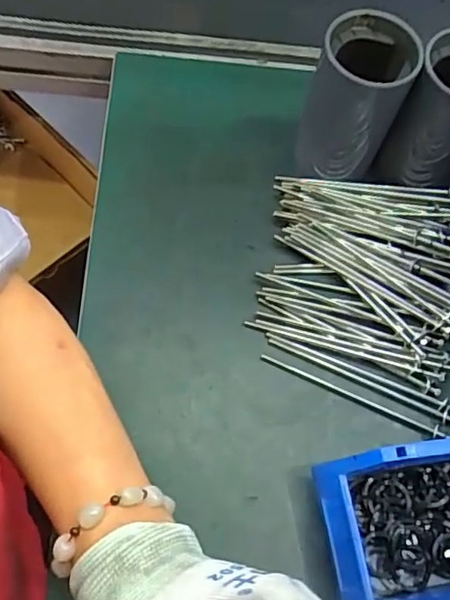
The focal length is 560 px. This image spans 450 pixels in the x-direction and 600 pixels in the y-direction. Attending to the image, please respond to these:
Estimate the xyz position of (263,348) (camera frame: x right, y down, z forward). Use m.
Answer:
(0.032, 0.041, 0.456)

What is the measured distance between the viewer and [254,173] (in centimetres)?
52.1

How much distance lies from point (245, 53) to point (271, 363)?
0.349m

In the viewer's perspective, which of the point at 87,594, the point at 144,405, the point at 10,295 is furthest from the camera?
the point at 144,405

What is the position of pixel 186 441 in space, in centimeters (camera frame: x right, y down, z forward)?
(-2.9, 10.9, 42.2)

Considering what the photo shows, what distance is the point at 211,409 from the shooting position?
17.07 inches

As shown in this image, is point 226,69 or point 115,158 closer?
point 115,158

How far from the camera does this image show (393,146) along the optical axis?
503 mm

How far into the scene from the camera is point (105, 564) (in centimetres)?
23.0

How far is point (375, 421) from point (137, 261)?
0.243 m

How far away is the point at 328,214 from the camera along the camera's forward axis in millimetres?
498

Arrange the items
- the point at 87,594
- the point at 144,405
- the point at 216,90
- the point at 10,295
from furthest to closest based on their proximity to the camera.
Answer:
the point at 216,90, the point at 144,405, the point at 10,295, the point at 87,594

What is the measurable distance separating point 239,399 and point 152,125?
0.281 metres

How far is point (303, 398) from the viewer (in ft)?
1.460

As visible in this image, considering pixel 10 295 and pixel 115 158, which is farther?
pixel 115 158

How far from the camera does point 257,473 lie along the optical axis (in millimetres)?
418

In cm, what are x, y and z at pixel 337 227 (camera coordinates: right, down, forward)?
(10.0, -6.3, 49.6)

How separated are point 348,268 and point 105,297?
0.211 meters

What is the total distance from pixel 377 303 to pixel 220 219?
0.516ft

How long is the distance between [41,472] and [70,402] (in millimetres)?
41

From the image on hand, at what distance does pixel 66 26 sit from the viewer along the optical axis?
599 mm

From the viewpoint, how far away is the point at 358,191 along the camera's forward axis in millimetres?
509

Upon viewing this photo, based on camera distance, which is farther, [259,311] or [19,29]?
[19,29]
